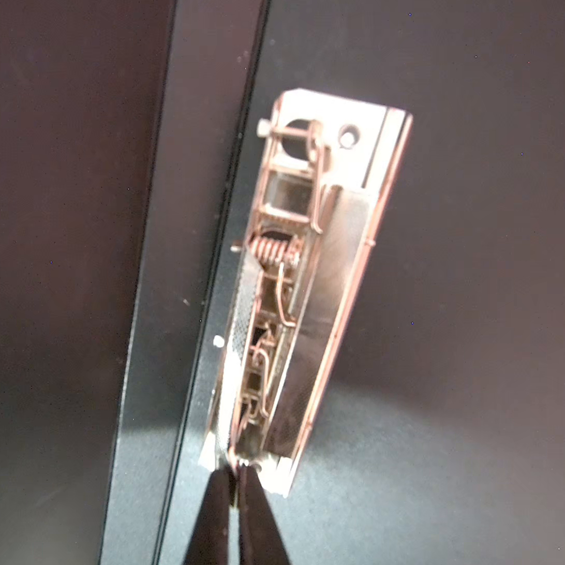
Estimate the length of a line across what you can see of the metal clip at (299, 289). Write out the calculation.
True size ≈ 2.8 cm
Endpoints: (239, 271), (351, 305)
Apparent size = √((351 − 239)² + (305 − 271)²) = 117 px
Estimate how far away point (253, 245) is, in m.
0.080
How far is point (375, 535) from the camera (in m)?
0.104
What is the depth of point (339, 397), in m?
0.093
